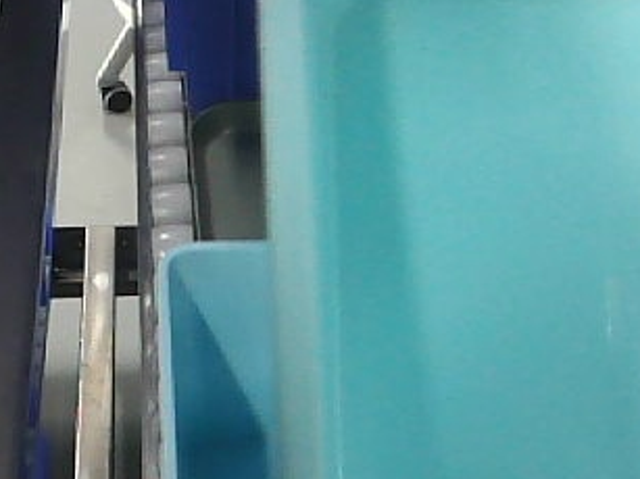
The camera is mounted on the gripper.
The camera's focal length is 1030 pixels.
i need the depth for the surface at (217, 153)
(Unit: centimetres) Just the number.
59.7
Who is nearer to the camera, the surface at (428, 278) or the surface at (21, 467)?
surface at (428, 278)
Looking at this photo, what's the depth of the surface at (495, 461) (centimetres)? Just the number.
20.8
camera to the surface at (632, 132) distance pls
(Unit: centimetres) Just the number.
21.7
What's the as-the-crow-flies distance from the surface at (593, 17) to the surface at (586, 219) (centimetres)? Just the number.
4.9
Let me know the depth of the surface at (586, 219). (Unit: centimetres) Just the number.
21.2
